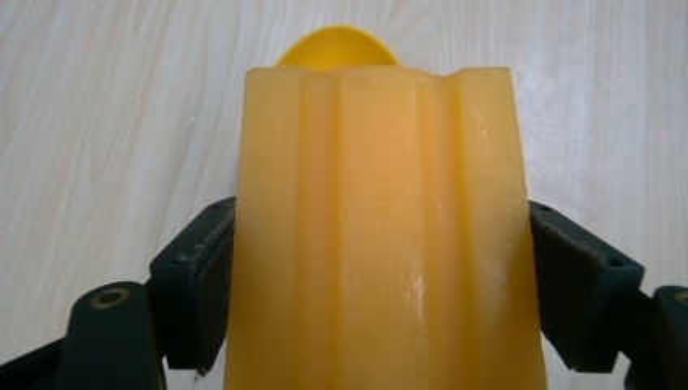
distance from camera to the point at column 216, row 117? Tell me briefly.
The camera is separated from the point at column 216, row 117 by 21.5 cm.
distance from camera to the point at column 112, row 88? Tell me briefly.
The camera is separated from the point at column 112, row 88 by 22.3 cm.
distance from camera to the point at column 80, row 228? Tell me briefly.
The camera is separated from the point at column 80, row 228 by 20.8 cm.
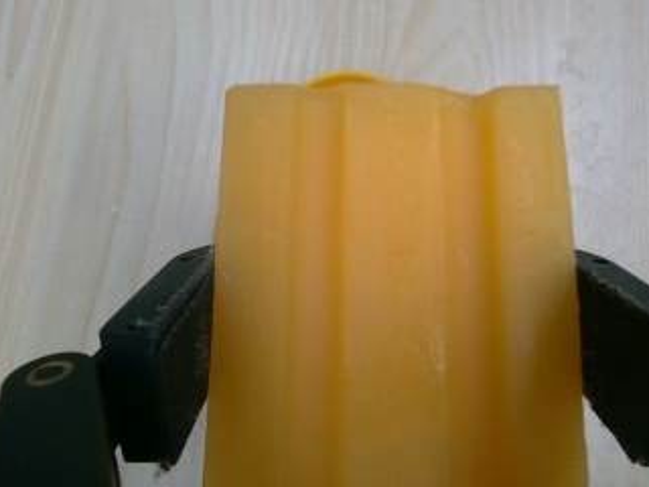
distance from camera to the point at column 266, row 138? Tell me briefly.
The camera is separated from the point at column 266, row 138 by 7.8 cm.
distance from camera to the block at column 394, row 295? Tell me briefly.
The camera is separated from the block at column 394, row 295 by 7.1 cm.
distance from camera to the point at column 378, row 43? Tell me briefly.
The camera is separated from the point at column 378, row 43 by 18.6 cm.
